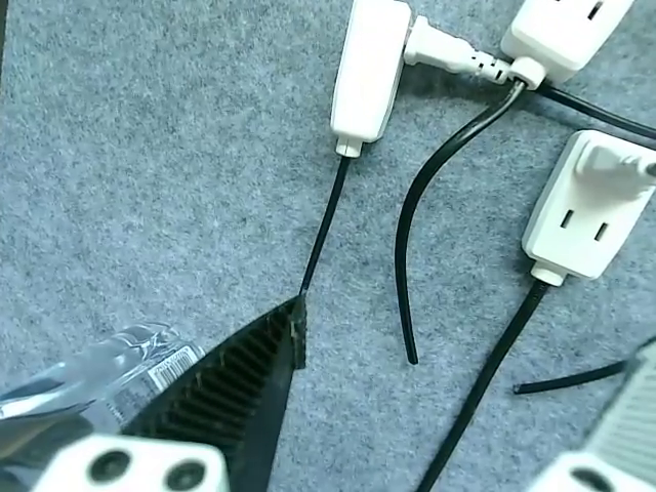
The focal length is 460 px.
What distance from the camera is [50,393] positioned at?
0.172 m

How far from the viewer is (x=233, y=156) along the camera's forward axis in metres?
0.209

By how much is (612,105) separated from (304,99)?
0.382 ft

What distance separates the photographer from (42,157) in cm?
23.6

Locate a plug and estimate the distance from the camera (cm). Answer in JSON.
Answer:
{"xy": [451, 53], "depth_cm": 16.0}

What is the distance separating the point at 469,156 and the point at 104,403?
17.3 cm

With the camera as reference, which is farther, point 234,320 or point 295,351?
point 234,320

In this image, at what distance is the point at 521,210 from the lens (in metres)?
0.182

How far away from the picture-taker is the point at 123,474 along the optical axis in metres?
0.072

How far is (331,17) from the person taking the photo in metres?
0.187

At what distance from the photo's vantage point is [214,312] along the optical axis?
22.8 cm

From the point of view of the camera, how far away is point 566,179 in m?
0.158

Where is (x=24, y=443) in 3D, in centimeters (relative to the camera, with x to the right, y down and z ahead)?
(-9.6, 6.2, 14.6)

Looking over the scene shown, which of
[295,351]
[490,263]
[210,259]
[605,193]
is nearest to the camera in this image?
[295,351]

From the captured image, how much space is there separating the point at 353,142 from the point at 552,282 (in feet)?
0.298

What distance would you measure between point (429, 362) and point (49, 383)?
154mm

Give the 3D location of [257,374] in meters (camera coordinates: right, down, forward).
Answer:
(-0.015, 0.028, 0.101)

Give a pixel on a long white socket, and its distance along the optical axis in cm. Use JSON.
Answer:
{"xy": [369, 68], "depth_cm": 16.0}

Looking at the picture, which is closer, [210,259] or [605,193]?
[605,193]
